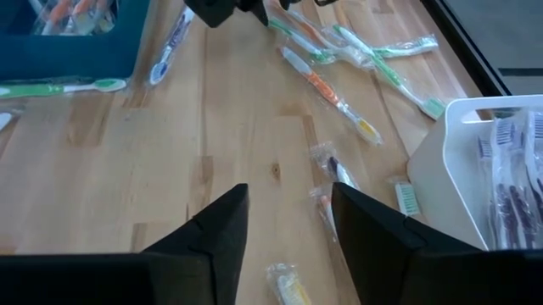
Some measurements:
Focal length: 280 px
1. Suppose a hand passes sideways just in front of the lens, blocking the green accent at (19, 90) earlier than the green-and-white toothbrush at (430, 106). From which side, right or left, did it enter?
left
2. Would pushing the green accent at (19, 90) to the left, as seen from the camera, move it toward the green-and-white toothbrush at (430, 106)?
no
